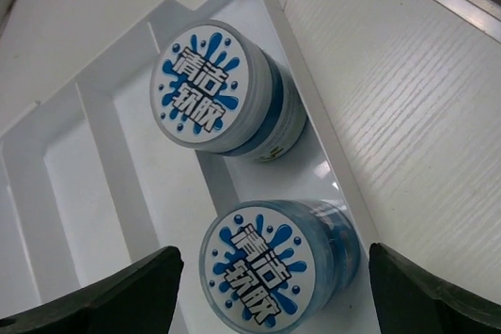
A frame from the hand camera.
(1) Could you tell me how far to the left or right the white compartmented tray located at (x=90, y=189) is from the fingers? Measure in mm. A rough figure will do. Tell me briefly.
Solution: 164 millimetres to the left or so.
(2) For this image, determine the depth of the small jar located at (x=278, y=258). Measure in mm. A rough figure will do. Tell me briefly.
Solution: Estimated at 163 millimetres.
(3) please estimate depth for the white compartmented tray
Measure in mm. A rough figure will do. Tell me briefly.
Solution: About 319 millimetres from the camera.
